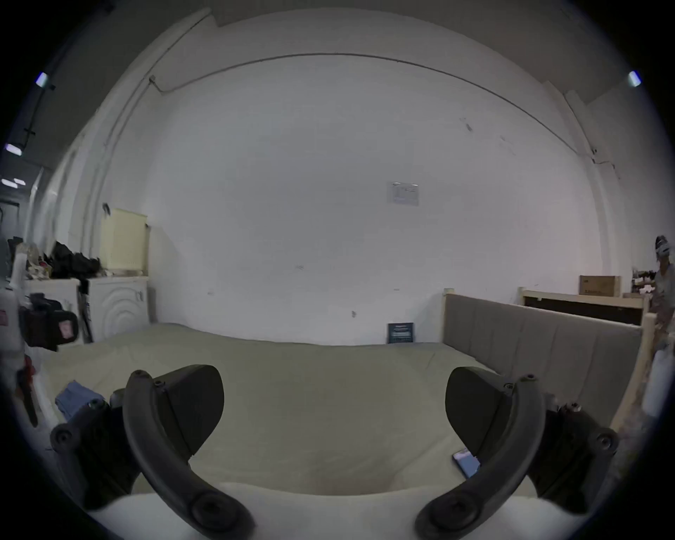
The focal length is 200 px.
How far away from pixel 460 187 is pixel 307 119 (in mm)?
1284

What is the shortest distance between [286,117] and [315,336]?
164.2 centimetres

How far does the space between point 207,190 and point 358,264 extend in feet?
4.083

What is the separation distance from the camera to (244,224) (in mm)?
1227

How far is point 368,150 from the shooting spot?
1246mm

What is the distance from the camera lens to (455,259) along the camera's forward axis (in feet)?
4.065

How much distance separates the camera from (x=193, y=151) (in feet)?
4.032

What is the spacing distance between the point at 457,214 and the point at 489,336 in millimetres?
922

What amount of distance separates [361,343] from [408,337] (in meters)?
0.311

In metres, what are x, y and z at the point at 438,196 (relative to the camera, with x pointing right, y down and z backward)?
(0.720, -0.528, -1.247)

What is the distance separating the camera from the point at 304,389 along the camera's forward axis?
0.646 metres

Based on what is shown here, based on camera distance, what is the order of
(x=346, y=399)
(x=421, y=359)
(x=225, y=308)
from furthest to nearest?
(x=225, y=308), (x=421, y=359), (x=346, y=399)

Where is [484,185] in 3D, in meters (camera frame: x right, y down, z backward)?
(1.209, -0.701, -1.252)

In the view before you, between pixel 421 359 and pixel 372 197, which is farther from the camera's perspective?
pixel 372 197

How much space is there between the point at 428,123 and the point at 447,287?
4.405 feet

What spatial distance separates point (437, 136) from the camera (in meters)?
1.256

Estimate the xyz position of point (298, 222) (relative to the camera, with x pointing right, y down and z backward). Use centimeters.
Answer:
(-24.8, -30.8, -123.2)

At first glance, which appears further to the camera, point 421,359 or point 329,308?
point 329,308

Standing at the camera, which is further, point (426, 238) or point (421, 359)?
point (426, 238)

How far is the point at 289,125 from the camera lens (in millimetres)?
1241

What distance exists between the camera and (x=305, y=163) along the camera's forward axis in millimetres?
1238

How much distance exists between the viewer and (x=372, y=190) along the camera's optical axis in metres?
1.242

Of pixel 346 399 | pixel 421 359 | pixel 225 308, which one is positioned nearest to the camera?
pixel 346 399
